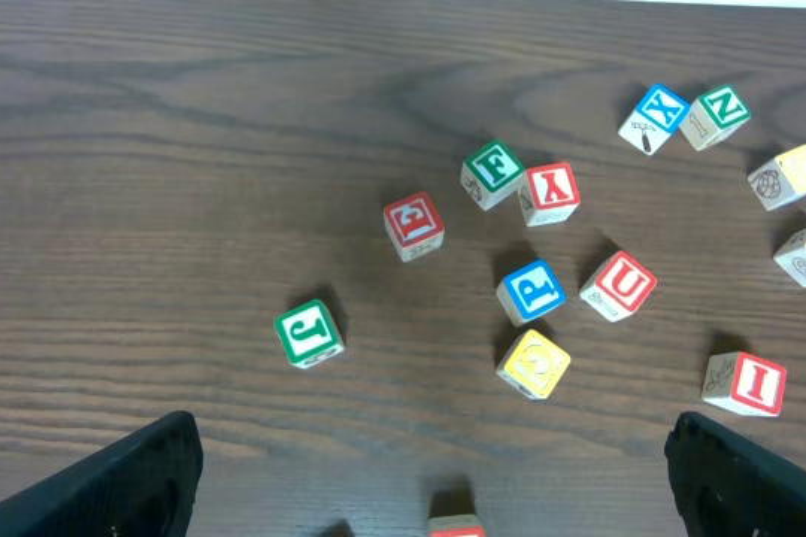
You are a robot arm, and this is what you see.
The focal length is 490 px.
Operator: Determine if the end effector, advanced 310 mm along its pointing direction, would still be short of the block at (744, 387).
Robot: no
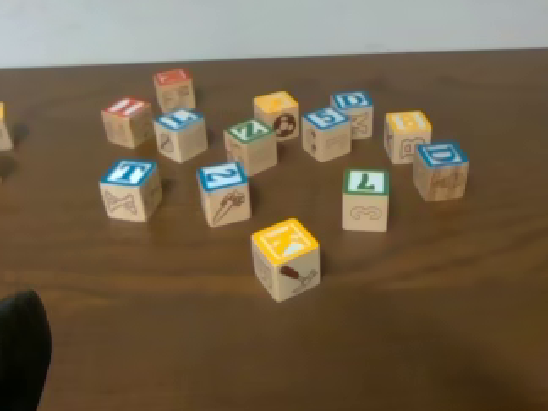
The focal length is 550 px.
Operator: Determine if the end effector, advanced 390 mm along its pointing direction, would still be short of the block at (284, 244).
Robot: no
